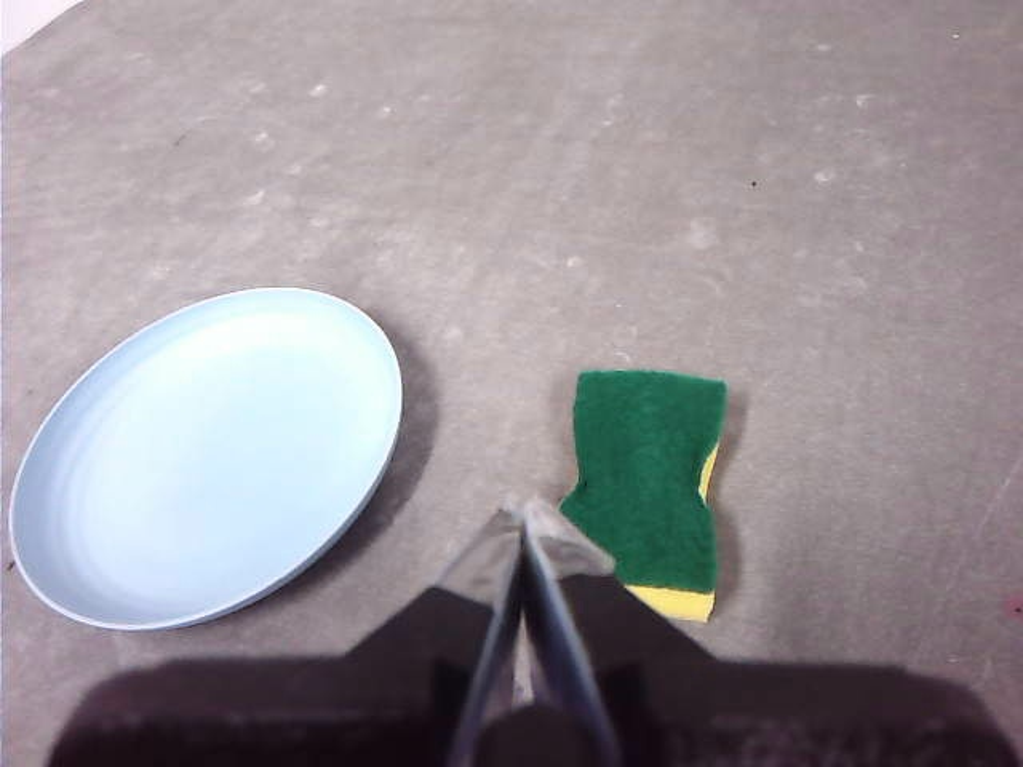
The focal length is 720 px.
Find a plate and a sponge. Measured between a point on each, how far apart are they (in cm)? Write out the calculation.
Plate: pixel (221, 446), depth: about 37.7 cm
Sponge: pixel (648, 424), depth: about 30.6 cm
Difference across the image: about 21.1 cm
Depth difference = 37.7 - 30.6 = 7.1 cm
Distance = sqrt(difference across the image^2 + depth difference^2) = sqrt(21.1^2 + 7.1^2) = 22.3 cm
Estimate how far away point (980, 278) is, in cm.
36.7
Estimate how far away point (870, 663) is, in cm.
26.8
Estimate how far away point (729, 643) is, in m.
0.281
